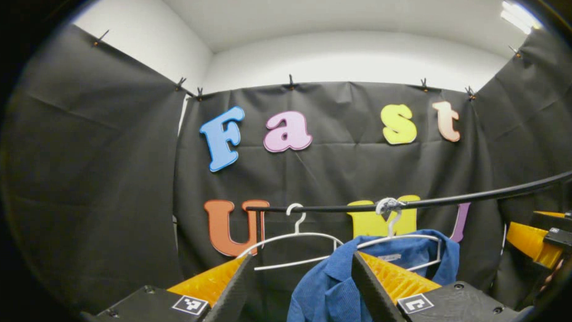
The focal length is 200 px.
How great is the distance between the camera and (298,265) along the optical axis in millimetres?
691

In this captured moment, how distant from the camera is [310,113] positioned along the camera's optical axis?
90.1 centimetres

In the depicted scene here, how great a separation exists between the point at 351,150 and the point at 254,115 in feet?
1.629

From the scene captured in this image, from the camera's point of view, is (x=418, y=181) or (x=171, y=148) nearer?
(x=418, y=181)

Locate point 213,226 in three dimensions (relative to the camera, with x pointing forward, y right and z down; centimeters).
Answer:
(78.0, -32.4, 31.6)

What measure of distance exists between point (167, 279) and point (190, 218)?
1.172 feet

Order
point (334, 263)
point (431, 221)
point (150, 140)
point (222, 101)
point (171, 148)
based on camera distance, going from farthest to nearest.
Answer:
point (222, 101)
point (171, 148)
point (150, 140)
point (431, 221)
point (334, 263)

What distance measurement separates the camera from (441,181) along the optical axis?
68.5 centimetres

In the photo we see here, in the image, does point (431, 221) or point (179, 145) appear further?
point (179, 145)

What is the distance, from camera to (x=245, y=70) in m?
1.953

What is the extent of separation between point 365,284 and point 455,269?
0.371 meters

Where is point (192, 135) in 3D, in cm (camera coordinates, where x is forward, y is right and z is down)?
(95.0, -49.4, -15.6)

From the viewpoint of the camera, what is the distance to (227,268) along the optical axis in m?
0.116

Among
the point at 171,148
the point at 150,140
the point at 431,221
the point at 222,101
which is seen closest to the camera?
the point at 431,221

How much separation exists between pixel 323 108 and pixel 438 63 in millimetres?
1649

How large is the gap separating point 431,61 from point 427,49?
318 millimetres

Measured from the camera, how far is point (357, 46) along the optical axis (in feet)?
5.731

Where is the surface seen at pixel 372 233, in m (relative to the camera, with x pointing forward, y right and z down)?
(0.675, 0.338, 0.325)

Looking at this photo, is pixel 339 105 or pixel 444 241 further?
pixel 339 105

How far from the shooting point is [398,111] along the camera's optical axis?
821mm

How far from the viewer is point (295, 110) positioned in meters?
0.916

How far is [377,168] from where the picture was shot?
0.765 metres

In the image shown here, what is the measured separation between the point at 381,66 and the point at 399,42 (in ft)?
2.139
